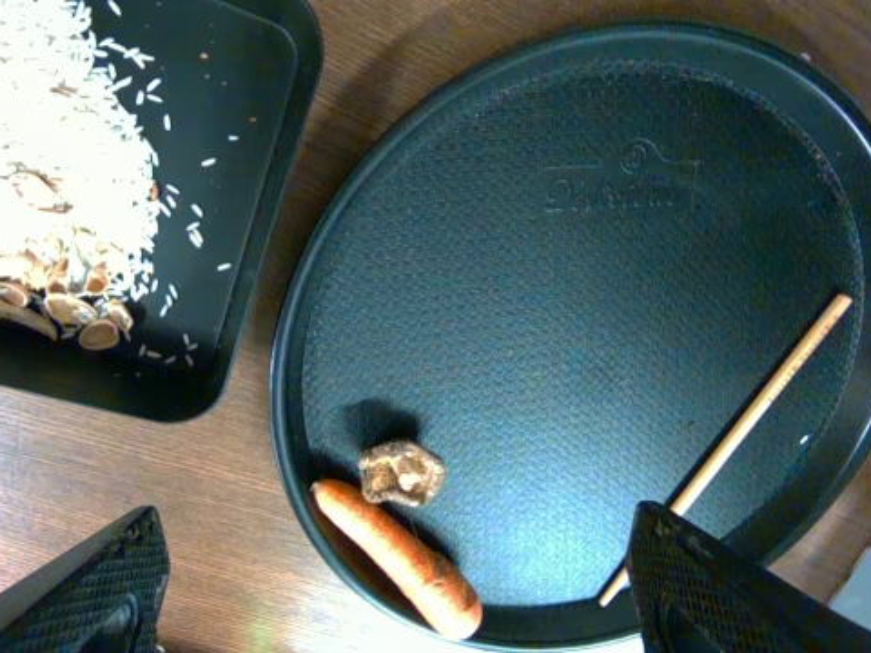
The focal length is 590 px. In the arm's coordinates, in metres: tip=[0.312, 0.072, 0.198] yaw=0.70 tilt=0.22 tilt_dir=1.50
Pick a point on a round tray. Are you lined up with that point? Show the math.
Round tray: at (596, 234)
Where the gripper would land: (337, 271)
Offset right in the image ≈ 0.133 m
Offset up in the image ≈ 0.017 m
Image right, in the arm's axes = (cos(yaw), sin(yaw)) = (cos(0.70), sin(0.70)) = (0.765, 0.644)
Image up, in the arm's axes = (-sin(yaw), cos(yaw)) = (-0.644, 0.765)
Move = offset right × image right + offset up × image up = 0.133 × (0.765, 0.644) + 0.017 × (-0.644, 0.765) = (0.091, 0.099) m
Goal = tip + move = (0.312, 0.072) + (0.091, 0.099) = (0.403, 0.171) m
Distance to move = √(0.091² + 0.099²) = 0.134 m
Lined up (within 0.02 m)? 0.134 ≥ 0.02, so no
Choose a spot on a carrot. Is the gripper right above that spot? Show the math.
Carrot: at (427, 577)
Where the gripper would land: (337, 271)
Offset right in the image ≈ 0.045 m
Offset up in the image ≈ -0.170 m
Image right, in the arm's axes = (cos(yaw), sin(yaw)) = (cos(0.70), sin(0.70)) = (0.765, 0.644)
Image up, in the arm's axes = (-sin(yaw), cos(yaw)) = (-0.644, 0.765)
Move = offset right × image right + offset up × image up = 0.045 × (0.765, 0.644) + (-0.170) × (-0.644, 0.765) = (0.144, -0.101) m
Goal = tip + move = (0.312, 0.072) + (0.144, -0.101) = (0.456, -0.029) m
Distance to move = √(0.144² + (-0.101)²) = 0.176 m
Lined up (within 0.02 m)? 0.176 ≥ 0.02, so no
